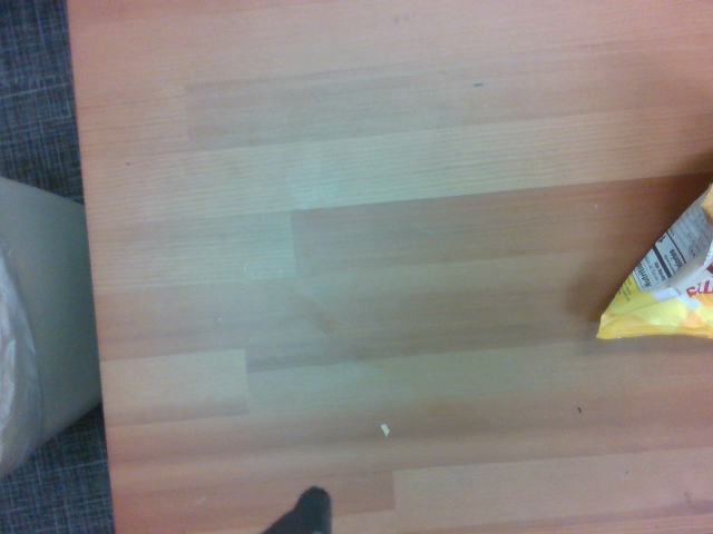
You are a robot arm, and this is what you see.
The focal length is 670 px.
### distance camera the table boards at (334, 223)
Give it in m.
approx. 0.417 meters

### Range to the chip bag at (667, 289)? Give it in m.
approx. 0.387 meters

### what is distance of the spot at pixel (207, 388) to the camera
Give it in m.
approx. 0.417 meters

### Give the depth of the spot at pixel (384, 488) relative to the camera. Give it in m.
approx. 0.416 meters

